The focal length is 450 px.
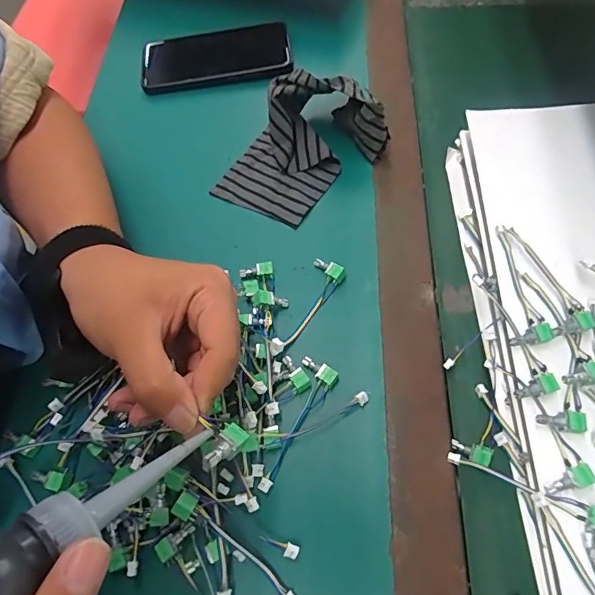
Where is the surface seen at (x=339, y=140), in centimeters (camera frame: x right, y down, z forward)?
(4.2, -15.7, 44.8)

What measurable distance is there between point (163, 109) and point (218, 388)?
0.426 meters

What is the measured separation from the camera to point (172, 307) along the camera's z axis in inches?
9.65

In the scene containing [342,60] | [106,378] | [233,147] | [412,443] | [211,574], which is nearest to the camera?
[211,574]

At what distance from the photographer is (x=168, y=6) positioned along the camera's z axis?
1.837 ft

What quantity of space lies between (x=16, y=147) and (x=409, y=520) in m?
0.389

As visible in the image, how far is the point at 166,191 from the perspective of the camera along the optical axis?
0.578 meters

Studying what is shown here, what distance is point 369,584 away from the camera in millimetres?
269

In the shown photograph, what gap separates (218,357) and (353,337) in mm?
141

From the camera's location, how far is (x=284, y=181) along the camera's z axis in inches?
16.65

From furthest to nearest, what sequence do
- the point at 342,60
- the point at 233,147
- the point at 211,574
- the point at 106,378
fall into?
the point at 233,147 → the point at 342,60 → the point at 106,378 → the point at 211,574

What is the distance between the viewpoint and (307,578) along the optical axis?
0.894 feet

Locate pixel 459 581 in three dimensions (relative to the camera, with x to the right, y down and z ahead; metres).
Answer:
(0.100, 0.175, 0.270)

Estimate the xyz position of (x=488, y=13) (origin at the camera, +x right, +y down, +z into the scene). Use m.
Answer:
(0.239, -0.354, 0.555)

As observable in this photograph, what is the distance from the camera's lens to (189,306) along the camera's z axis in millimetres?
249

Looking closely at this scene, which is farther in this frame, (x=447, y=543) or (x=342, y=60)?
(x=342, y=60)

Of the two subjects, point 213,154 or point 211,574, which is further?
point 213,154

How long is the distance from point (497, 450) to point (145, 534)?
0.246 m

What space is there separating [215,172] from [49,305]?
0.320 metres

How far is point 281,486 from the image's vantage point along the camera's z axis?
0.984 ft

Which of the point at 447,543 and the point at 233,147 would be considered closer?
the point at 447,543

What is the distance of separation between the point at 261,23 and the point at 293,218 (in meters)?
0.281

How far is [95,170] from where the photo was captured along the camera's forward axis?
14.37 inches
